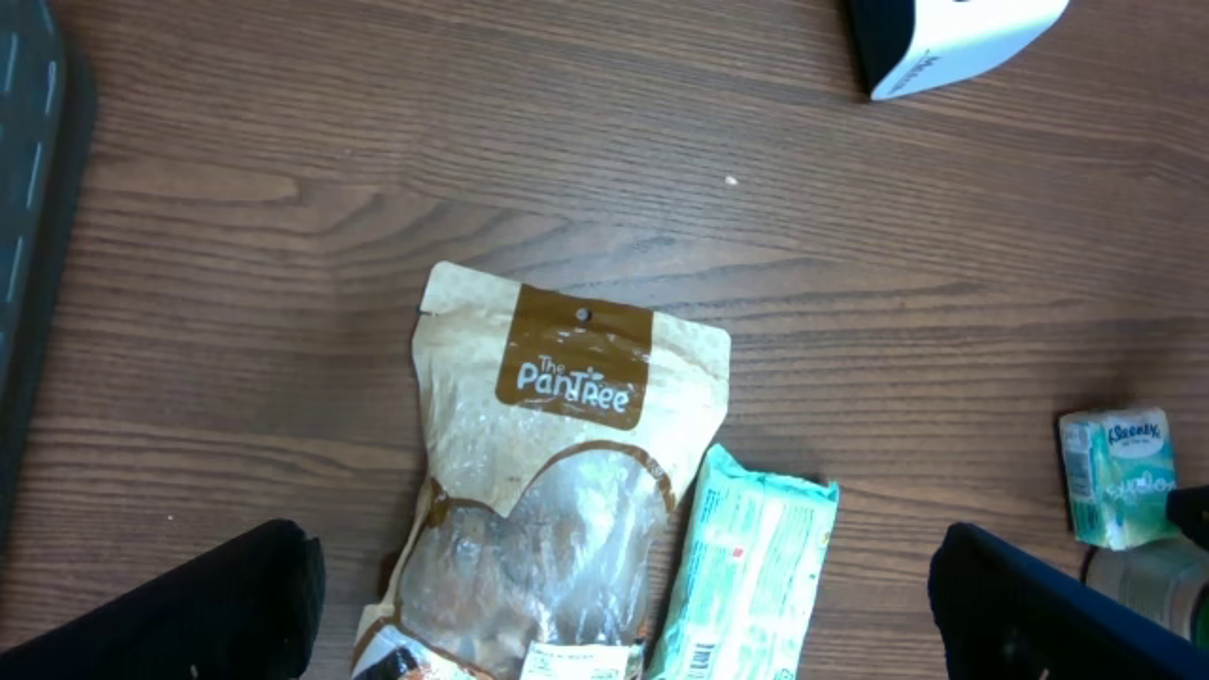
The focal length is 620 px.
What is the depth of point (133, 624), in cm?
6.3
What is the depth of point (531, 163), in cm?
31.0
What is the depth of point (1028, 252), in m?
0.361
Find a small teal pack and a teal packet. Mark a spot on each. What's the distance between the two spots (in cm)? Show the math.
Small teal pack: pixel (1119, 459), depth: about 34.3 cm
Teal packet: pixel (762, 522), depth: about 30.4 cm
Difference in the image plane: about 21.3 cm
Depth difference = 34.3 - 30.4 = 3.9 cm
Total distance = sqrt(difference in the image plane^2 + depth difference^2) = sqrt(21.3^2 + 3.9^2) = 21.7 cm
